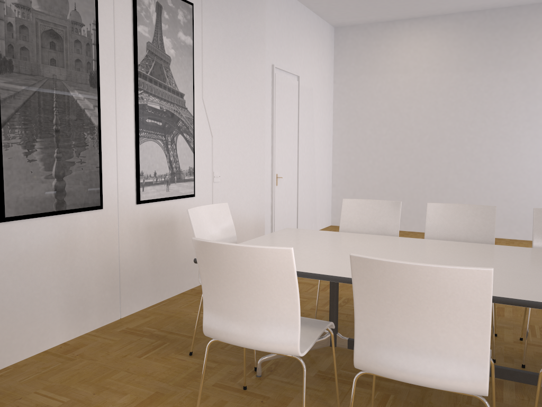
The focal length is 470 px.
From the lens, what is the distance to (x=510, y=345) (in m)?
3.19

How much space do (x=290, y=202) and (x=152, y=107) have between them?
131 inches

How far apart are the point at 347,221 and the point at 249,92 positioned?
224 cm

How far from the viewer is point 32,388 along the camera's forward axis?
8.45 feet

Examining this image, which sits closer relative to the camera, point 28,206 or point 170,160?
point 28,206

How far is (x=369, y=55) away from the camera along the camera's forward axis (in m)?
8.00

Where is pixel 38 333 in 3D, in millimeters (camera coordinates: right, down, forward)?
(-1491, 894, 3015)

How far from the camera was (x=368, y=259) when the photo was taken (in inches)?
65.2

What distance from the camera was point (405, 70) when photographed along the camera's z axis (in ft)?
25.4

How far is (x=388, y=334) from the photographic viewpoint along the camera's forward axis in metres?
1.72

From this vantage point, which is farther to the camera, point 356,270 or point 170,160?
point 170,160

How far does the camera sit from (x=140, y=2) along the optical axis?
12.1ft

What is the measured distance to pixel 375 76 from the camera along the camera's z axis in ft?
26.2

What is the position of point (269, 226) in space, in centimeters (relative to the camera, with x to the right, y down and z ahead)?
(-2, 43, 628)

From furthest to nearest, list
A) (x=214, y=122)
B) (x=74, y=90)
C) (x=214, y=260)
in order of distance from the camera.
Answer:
(x=214, y=122)
(x=74, y=90)
(x=214, y=260)

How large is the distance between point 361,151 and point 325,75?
4.74 ft

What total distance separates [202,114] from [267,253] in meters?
2.94

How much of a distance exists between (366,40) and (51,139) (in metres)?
6.26

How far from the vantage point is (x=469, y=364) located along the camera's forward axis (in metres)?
1.61

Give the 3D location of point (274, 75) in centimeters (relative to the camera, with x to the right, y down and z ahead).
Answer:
(5, -155, 618)

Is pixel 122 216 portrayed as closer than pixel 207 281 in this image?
No

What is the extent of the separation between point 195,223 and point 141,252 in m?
1.06

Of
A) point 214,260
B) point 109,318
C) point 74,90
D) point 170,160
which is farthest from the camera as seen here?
point 170,160
